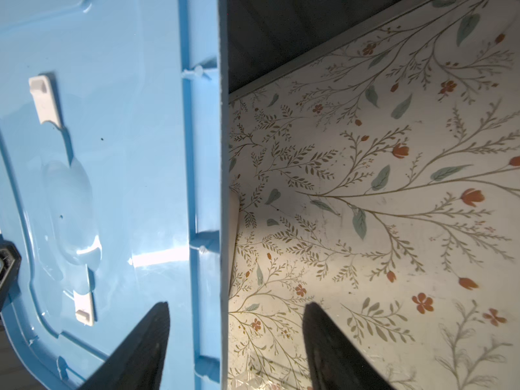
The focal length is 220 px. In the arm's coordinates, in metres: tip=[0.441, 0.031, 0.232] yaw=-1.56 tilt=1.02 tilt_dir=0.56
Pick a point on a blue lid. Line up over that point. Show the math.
Blue lid: pixel (101, 195)
Going straight down, the gripper lands at: (356, 287)
Offset right in the image ≈ -0.078 m
Offset up in the image ≈ 0.059 m
Image right, in the arm's axes = (cos(yaw), sin(yaw)) = (cos(-1.56), sin(-1.56)) = (0.011, -1.000)
Image up, in the arm's axes = (-sin(yaw), cos(yaw)) = (1.000, 0.011)
Move = offset right × image right + offset up × image up = -0.078 × (0.011, -1.000) + 0.059 × (1.000, 0.011) = (0.058, 0.079) m
Goal = tip + move = (0.441, 0.031) + (0.058, 0.079) = (0.499, 0.110) m
Distance to move = √(0.058² + 0.079²) = 0.098 m
Already lined up (within 0.02 m)? 0.098 ≥ 0.02, so no
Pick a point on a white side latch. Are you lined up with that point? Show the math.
White side latch: pixel (41, 90)
Going straight down, the gripper lands at: (356, 287)
Offset right in the image ≈ -0.088 m
Offset up in the image ≈ 0.113 m
Image right, in the arm's axes = (cos(yaw), sin(yaw)) = (cos(-1.56), sin(-1.56)) = (0.011, -1.000)
Image up, in the arm's axes = (-sin(yaw), cos(yaw)) = (1.000, 0.011)
Move = offset right × image right + offset up × image up = -0.088 × (0.011, -1.000) + 0.113 × (1.000, 0.011) = (0.112, 0.089) m
Goal = tip + move = (0.441, 0.031) + (0.112, 0.089) = (0.553, 0.120) m
Distance to move = √(0.112² + 0.089²) = 0.143 m
Lined up (within 0.02 m)? 0.143 ≥ 0.02, so no
